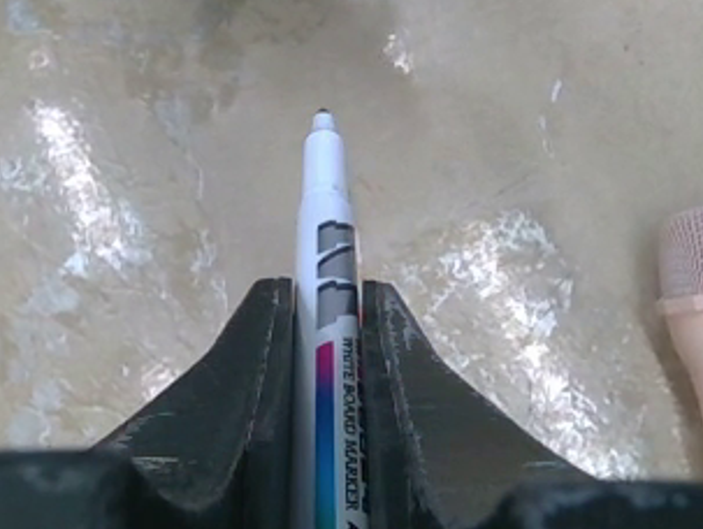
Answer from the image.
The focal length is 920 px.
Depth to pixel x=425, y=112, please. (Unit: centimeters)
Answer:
About 35.8 cm from the camera.
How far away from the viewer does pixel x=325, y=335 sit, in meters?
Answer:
Approximately 0.129 m.
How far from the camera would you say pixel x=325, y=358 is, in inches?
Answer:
Somewhere near 4.9 in.
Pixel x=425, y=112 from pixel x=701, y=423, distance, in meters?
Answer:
~0.154 m
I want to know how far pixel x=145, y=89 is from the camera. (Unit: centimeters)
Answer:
I'd estimate 36.9 cm.
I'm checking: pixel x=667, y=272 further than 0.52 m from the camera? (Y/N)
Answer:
N
